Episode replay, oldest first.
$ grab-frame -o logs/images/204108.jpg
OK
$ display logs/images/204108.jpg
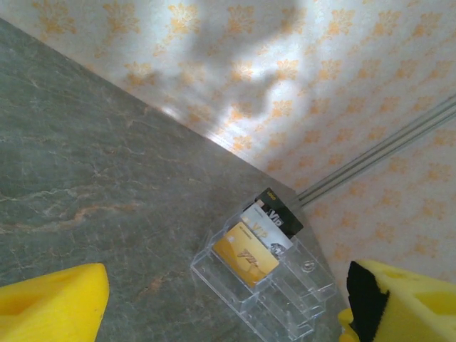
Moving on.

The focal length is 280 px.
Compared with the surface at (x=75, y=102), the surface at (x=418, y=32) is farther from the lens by 16 centimeters.
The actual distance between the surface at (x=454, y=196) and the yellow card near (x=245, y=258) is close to 57 centimeters.
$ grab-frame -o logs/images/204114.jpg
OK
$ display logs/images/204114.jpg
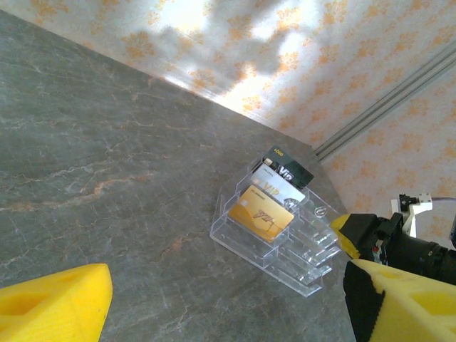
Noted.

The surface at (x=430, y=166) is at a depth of 68 centimeters.
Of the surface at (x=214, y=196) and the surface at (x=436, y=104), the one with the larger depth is the surface at (x=436, y=104).
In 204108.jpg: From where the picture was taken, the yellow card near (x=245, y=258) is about 39 centimeters away.
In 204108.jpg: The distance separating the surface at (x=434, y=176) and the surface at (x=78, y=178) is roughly 79 centimeters.
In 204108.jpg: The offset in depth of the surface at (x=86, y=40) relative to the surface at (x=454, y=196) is -21 centimeters.
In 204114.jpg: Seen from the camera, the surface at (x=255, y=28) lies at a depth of 53 centimeters.
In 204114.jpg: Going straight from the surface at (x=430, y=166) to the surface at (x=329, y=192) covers 24 centimeters.
